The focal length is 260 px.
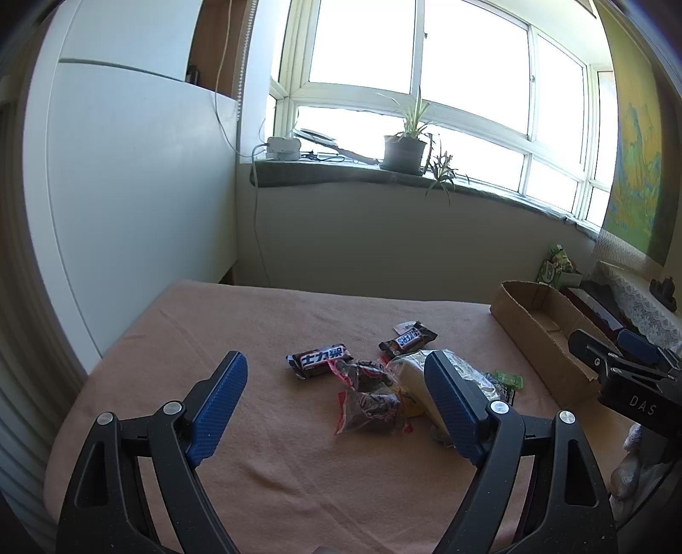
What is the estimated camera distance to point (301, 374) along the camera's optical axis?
27.1 cm

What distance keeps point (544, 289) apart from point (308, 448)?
52.7 cm

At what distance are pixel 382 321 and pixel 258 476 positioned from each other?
0.280 meters

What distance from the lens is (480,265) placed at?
0.849m

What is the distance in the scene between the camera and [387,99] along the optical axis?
1.195 m

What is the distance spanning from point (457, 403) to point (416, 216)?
762 mm

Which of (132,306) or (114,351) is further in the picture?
(132,306)

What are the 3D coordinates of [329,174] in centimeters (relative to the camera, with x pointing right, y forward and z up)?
(-1.8, 71.2, 31.3)

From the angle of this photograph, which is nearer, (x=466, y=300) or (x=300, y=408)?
(x=300, y=408)

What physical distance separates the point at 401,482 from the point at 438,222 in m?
0.752

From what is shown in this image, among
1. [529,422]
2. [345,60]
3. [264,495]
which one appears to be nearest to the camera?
[529,422]

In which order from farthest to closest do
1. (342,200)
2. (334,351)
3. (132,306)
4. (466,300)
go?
(466,300)
(342,200)
(132,306)
(334,351)

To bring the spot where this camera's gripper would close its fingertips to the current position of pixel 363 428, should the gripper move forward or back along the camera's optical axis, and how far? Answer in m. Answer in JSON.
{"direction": "forward", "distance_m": 0.092}

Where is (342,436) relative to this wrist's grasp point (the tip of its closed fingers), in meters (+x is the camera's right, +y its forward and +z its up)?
(0.006, 0.088, -0.110)

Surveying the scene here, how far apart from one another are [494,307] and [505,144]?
1514 mm

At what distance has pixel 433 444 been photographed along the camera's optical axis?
21.1 cm

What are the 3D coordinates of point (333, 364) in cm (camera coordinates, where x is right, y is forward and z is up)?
(-0.2, 27.7, -8.8)

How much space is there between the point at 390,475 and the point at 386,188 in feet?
2.341

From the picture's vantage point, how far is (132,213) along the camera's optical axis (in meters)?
0.306

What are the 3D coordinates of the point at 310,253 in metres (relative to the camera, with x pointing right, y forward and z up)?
(-0.080, 0.815, 0.094)

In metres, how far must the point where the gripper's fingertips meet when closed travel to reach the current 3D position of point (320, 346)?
0.208

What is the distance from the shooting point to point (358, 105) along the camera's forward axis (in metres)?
1.207

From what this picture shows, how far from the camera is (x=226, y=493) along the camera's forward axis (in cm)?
15.0

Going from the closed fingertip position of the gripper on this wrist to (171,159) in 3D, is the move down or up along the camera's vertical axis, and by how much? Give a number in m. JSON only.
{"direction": "up", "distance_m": 0.266}

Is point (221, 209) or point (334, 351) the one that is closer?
point (334, 351)

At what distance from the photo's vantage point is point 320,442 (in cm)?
21.0

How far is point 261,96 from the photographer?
73.6cm
